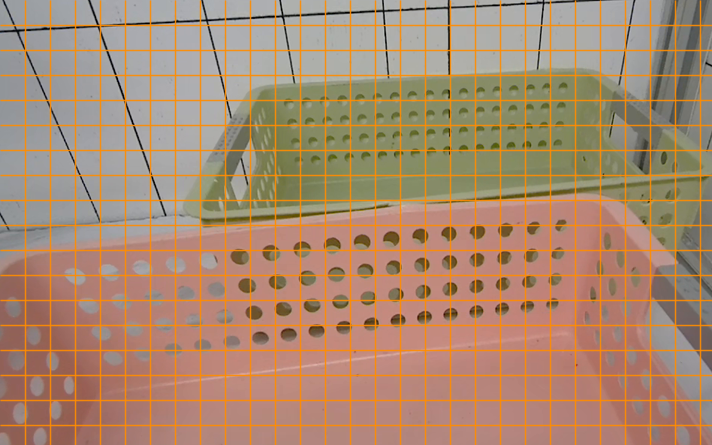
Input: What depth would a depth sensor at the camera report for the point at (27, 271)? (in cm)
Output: roughly 25.6 centimetres
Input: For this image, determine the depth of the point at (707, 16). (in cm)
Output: roughly 38.1 centimetres
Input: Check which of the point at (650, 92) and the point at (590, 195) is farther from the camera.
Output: the point at (650, 92)
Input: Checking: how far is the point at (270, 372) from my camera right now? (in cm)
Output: roughly 28.5 centimetres
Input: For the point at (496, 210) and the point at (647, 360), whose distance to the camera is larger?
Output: the point at (496, 210)
